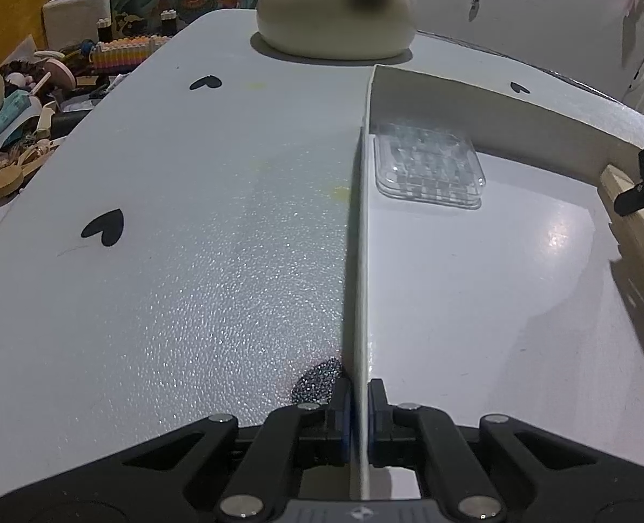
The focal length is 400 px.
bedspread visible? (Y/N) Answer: N
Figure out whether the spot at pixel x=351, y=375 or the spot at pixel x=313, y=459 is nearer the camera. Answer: spot at pixel x=313, y=459
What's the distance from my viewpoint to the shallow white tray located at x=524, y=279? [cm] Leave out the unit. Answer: 20.9
